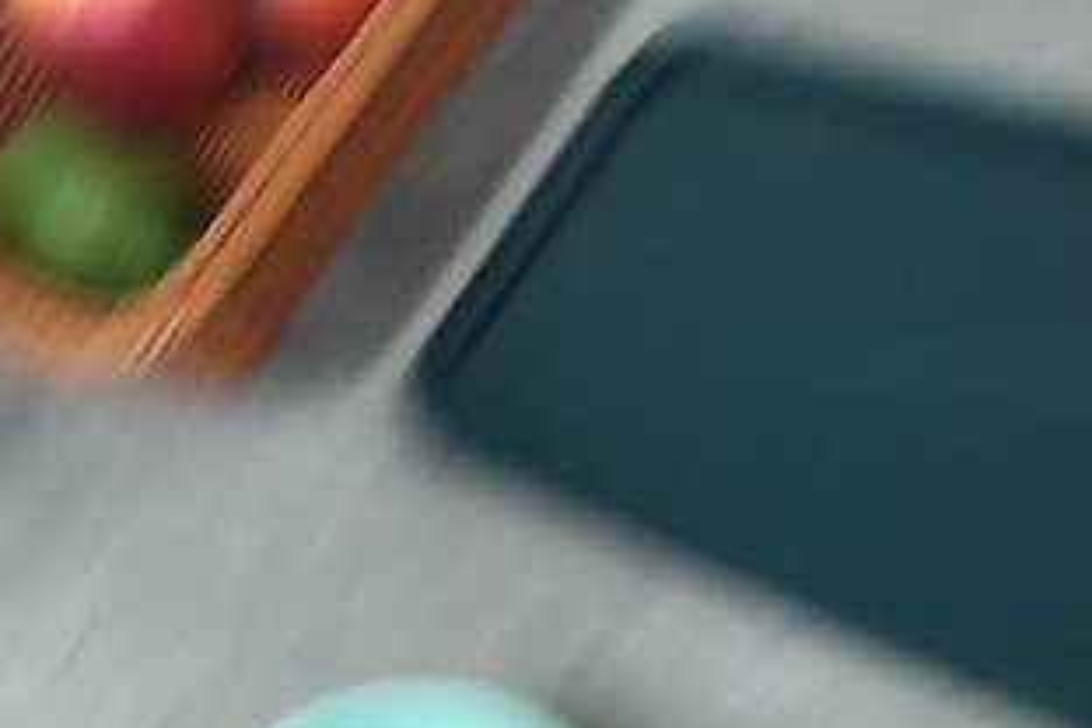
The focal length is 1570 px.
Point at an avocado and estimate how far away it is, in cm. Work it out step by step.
Pixel: (89, 197)
Edge pixels: (42, 270), (134, 142)
Apparent size = sqrt((134 - 42)^2 + (270 - 142)^2) = 158 px
Physical size: about 5.0 cm
Depth = focal length * physical size / apparent size = 1570 * 5.0 / 158 = 49.7 cm
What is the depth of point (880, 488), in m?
0.396
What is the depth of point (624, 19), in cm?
50.4
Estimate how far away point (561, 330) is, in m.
0.452
